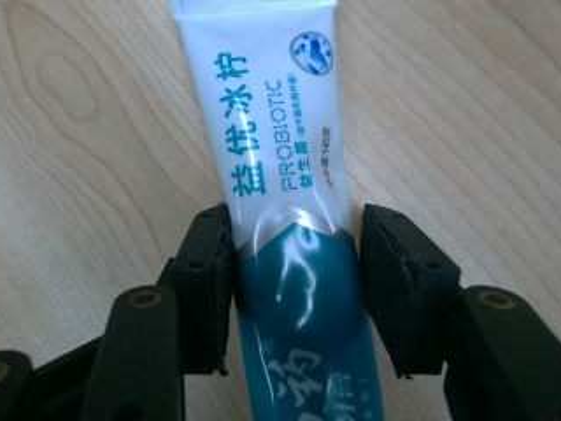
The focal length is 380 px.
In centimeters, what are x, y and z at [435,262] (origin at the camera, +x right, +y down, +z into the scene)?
(2.8, 0.9, 6.9)

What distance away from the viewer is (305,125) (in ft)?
0.268

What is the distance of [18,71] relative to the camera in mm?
112

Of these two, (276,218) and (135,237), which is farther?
(135,237)

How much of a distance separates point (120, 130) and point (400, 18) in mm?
90

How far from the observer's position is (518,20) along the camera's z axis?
11.5 cm

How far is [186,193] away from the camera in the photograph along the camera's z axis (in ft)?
0.370

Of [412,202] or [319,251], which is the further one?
[412,202]

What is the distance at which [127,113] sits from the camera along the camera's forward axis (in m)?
0.113

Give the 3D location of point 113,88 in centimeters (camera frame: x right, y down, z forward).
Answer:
(-5.1, -3.7, 11.3)

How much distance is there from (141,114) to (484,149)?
0.102 meters

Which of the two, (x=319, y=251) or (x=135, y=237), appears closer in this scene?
(x=319, y=251)

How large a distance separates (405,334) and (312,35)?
2.96 inches

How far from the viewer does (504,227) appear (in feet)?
0.373

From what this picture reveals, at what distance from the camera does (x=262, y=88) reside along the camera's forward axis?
0.081m

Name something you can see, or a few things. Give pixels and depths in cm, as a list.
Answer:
- toothpaste tube [281, 165]: 8.0 cm

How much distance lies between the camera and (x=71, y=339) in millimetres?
112
